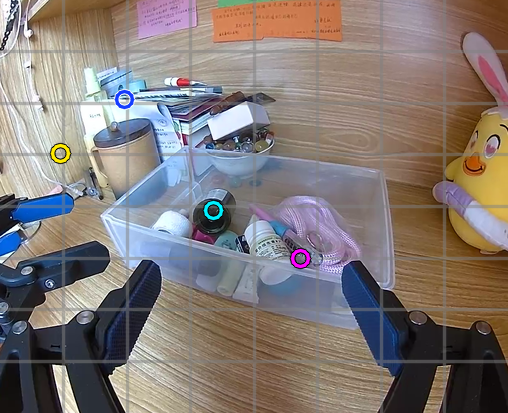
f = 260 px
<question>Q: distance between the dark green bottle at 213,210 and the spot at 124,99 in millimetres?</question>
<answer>232 mm.</answer>
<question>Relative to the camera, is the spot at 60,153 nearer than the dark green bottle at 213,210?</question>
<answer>No.</answer>
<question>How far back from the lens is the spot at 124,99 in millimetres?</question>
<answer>329 mm.</answer>
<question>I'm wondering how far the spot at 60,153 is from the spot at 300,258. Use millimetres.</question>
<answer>482 mm.</answer>
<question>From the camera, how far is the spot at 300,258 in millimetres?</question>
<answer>199 mm.</answer>
